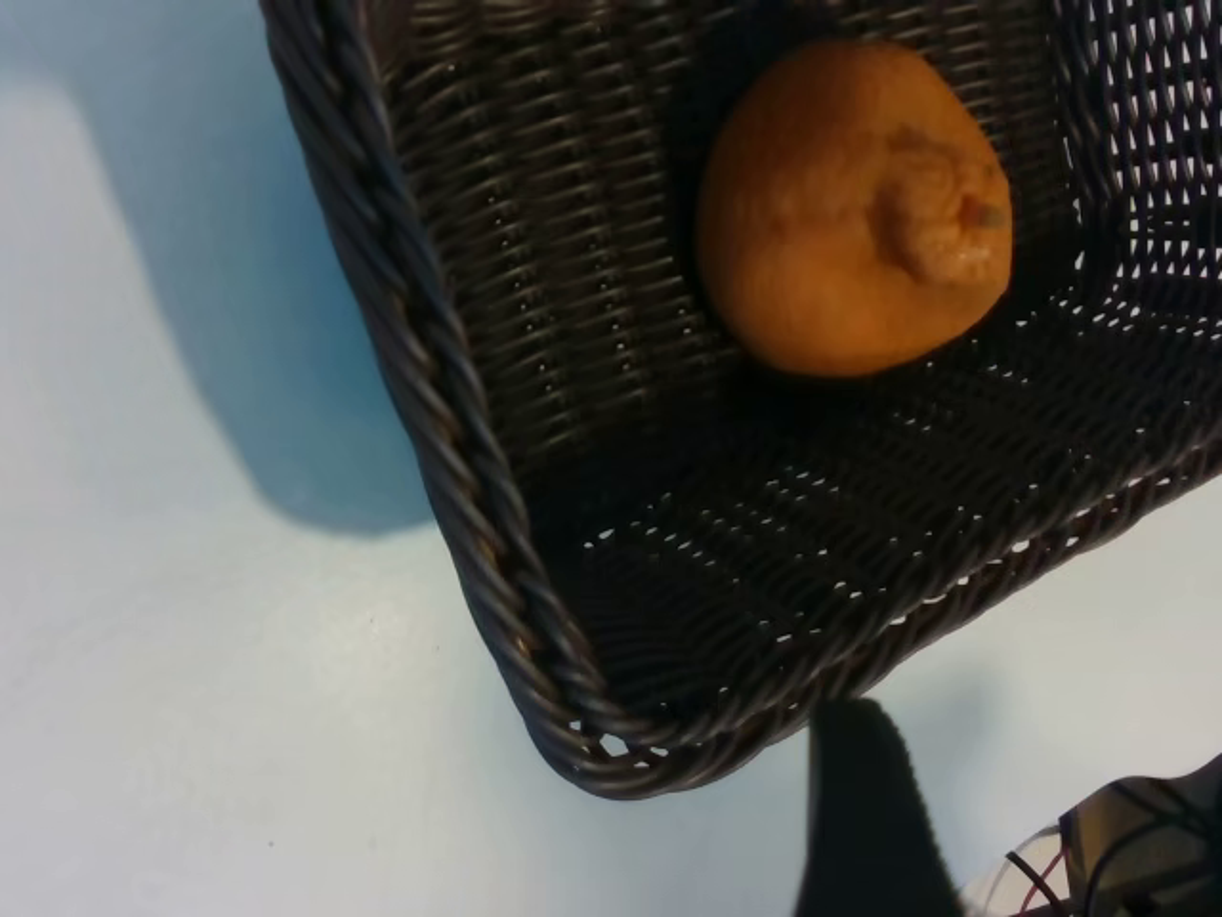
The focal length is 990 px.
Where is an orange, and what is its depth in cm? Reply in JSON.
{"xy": [850, 211], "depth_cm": 22.8}
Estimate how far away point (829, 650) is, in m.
0.20
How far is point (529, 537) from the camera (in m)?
0.17
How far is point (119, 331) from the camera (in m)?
0.20
